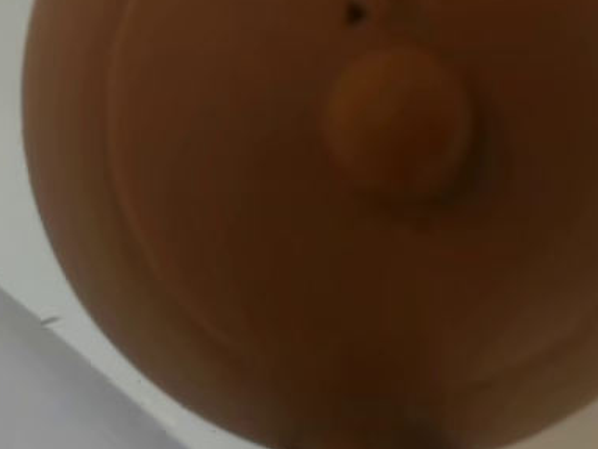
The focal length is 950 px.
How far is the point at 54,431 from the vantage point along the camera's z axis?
39.9cm

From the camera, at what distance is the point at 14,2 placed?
259mm

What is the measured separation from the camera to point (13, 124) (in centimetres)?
29.5

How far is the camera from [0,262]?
35.3cm

